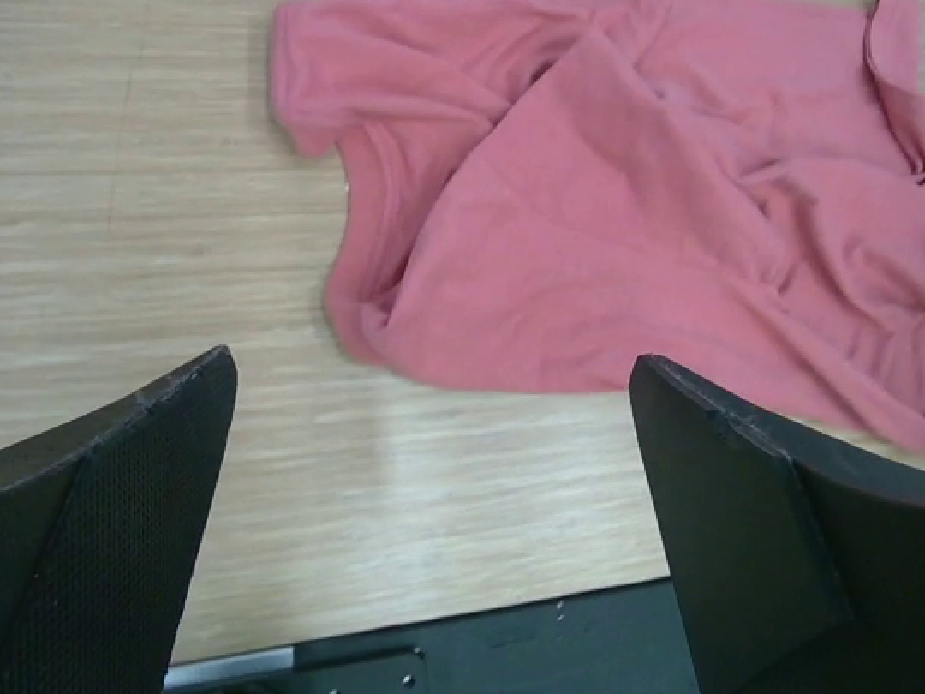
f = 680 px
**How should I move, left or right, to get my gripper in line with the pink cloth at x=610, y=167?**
Right

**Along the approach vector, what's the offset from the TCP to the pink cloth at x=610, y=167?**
Around 262 mm

